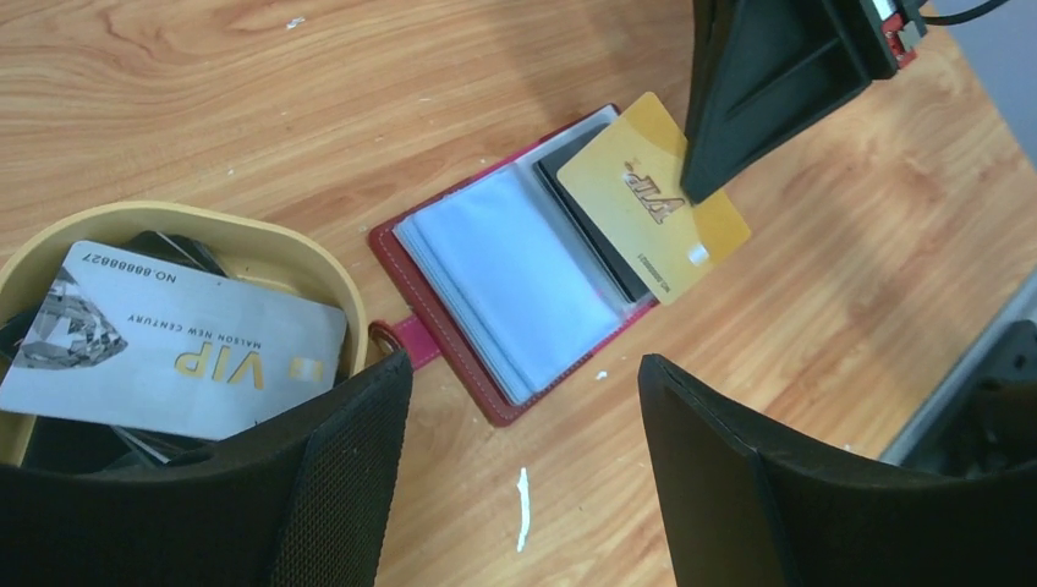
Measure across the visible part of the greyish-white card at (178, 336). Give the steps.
Real size ≈ 5.3 cm
Edge pixels: (155, 430), (195, 270)
Size in the image = √((195 − 155)² + (430 − 270)²) = 165 px
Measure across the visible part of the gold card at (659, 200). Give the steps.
Real size ≈ 8.2 cm
Edge pixels: (602, 131), (714, 266)
Size in the image = √((714 − 602)² + (266 − 131)²) = 175 px
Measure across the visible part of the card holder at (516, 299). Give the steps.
Real size ≈ 9.9 cm
Edge pixels: (471, 178), (572, 369)
Size in the image = √((572 − 471)² + (369 − 178)²) = 216 px
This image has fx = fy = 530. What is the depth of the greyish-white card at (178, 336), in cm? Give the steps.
Distance from the camera = focal length × real size ÷ size in the image = 530 × 5.3 ÷ 165 = 17.0 cm
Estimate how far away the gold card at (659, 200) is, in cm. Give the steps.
Distance from the camera = focal length × real size ÷ size in the image = 530 × 8.2 ÷ 175 = 24.8 cm
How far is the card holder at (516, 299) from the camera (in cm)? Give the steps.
Distance from the camera = focal length × real size ÷ size in the image = 530 × 9.9 ÷ 216 = 24.3 cm
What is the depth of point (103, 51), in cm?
20.9
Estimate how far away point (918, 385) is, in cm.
33.9
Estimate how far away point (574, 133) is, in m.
0.28
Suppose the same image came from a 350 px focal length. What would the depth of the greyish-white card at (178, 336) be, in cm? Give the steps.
Distance from the camera = focal length × real size ÷ size in the image = 350 × 5.3 ÷ 165 = 11.2 cm
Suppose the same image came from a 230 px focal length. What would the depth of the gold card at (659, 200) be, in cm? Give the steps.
Distance from the camera = focal length × real size ÷ size in the image = 230 × 8.2 ÷ 175 = 10.8 cm
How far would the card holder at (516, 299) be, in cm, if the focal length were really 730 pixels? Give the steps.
Distance from the camera = focal length × real size ÷ size in the image = 730 × 9.9 ÷ 216 = 33.5 cm
